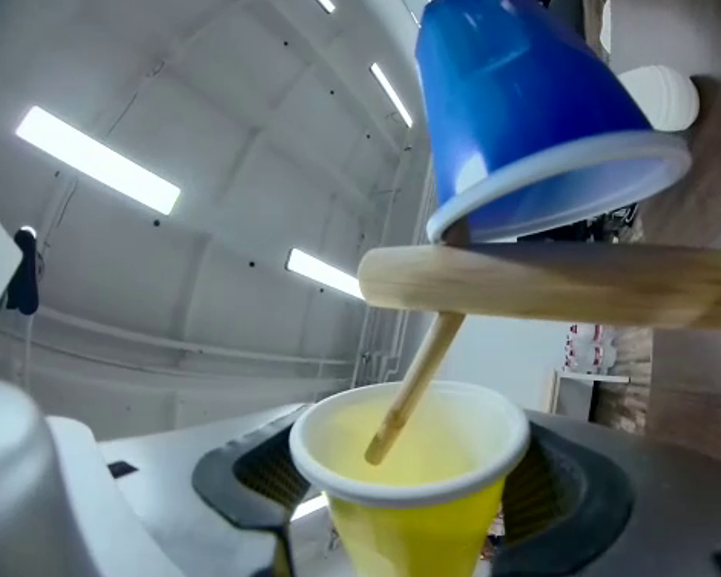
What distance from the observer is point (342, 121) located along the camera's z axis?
328.1 centimetres

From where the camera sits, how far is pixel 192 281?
80.54 inches

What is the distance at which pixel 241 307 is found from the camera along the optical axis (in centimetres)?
240.9

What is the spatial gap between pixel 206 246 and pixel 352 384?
2495mm

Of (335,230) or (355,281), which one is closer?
(355,281)

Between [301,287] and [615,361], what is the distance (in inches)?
146.36

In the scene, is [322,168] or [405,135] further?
[405,135]

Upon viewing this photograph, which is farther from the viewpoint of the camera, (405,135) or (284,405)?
(405,135)

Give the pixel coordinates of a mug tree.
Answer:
(591,287)

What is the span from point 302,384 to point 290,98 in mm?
3627

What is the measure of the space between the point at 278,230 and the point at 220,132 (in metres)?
1.279

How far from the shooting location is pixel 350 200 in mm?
3559

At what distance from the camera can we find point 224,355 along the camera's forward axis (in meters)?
2.225

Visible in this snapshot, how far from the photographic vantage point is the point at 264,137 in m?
2.487

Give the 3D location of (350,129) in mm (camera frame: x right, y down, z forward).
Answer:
(-246, -2579, 3404)

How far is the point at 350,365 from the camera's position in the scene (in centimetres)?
348.3

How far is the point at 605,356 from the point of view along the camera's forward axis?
1.525 m

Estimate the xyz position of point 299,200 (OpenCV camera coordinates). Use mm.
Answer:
(-804, -1130, 2927)
